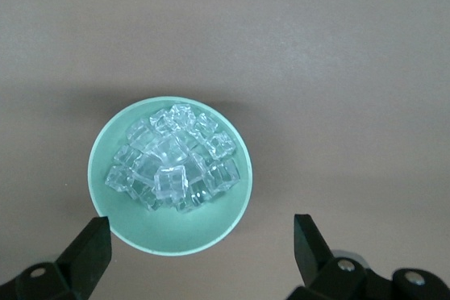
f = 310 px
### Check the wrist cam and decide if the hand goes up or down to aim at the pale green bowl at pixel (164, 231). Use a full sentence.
To aim directly at the pale green bowl at pixel (164, 231), the end effector must shift, in its own camera frame, down.

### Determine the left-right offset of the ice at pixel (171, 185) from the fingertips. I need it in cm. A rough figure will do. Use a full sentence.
The sideways correction needed to align the end effector with the ice at pixel (171, 185) is 3 cm to the left.

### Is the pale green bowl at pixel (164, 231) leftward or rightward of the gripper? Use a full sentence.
Aligning the TCP with the pale green bowl at pixel (164, 231) requires a shift to the left.

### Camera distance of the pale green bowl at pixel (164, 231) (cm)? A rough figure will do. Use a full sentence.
The camera is separated from the pale green bowl at pixel (164, 231) by 28 cm.

